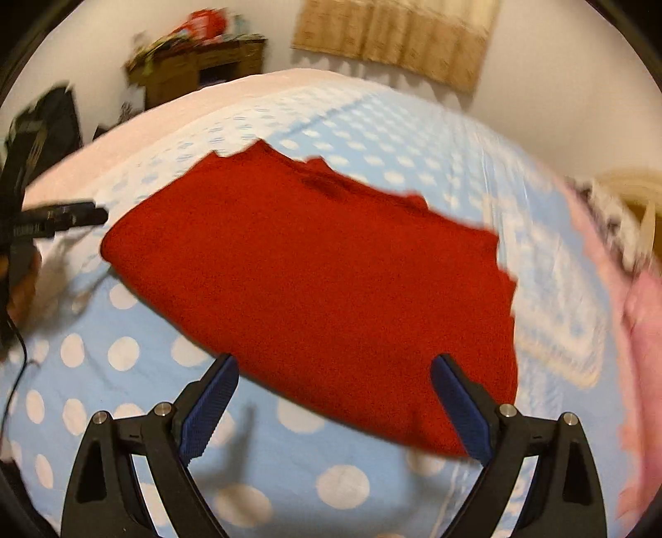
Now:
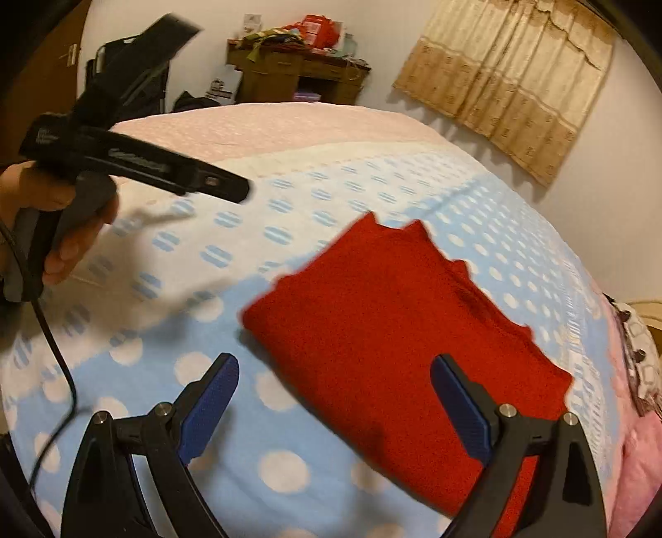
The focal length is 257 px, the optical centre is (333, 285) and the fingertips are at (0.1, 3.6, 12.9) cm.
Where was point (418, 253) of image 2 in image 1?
[259, 163]
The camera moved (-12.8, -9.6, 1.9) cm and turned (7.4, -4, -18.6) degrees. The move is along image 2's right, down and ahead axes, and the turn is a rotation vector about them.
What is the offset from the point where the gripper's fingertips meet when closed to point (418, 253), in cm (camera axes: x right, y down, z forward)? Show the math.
In image 1: (259, 163)
Lens distortion: too large to triangulate
Estimated depth ~ 29.0 cm
Right of the camera ~ 10.0 cm
Down from the camera ~ -3.8 cm
From the fingertips = (right, down, depth) - fingertips = (10.0, -3.8, 29.0) - (0.1, 3.6, 12.9) = (9.9, -7.4, 16.1) cm
Between the fingers? no
